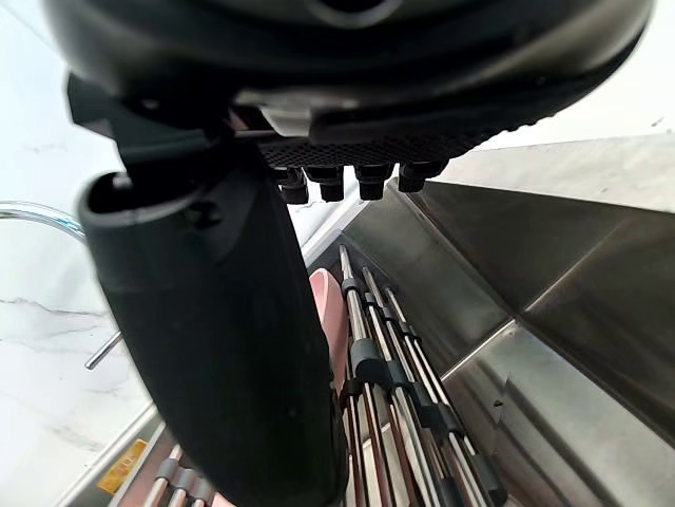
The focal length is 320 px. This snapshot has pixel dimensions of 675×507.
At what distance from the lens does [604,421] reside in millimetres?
205

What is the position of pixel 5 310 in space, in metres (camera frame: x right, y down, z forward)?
(-0.479, 0.073, 0.442)

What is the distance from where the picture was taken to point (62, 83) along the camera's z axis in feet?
1.24

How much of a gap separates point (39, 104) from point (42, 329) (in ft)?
1.00

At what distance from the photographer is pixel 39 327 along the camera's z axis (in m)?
0.45

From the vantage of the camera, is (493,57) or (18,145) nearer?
(493,57)

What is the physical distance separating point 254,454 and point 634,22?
0.320 ft

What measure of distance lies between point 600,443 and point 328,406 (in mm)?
220

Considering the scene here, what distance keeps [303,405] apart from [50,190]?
1.686 feet

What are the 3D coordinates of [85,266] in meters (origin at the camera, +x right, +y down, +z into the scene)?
(-0.351, 0.012, 0.433)

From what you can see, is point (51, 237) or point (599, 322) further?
point (51, 237)

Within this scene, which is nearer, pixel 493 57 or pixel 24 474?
pixel 493 57

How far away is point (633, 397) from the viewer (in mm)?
197

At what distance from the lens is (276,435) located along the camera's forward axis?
0.211 ft

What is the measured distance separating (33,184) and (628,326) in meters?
0.62

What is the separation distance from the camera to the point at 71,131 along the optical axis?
0.39 meters

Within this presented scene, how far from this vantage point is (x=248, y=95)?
0.05 metres

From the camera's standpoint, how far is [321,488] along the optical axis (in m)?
0.08

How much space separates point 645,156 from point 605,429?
196 millimetres

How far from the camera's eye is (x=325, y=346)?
8.1 cm

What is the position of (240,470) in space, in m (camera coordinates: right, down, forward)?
(-0.021, 0.043, 0.065)

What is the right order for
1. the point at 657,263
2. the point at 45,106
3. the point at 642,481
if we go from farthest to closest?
the point at 45,106 → the point at 642,481 → the point at 657,263

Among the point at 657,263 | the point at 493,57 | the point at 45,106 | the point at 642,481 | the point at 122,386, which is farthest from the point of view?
the point at 122,386
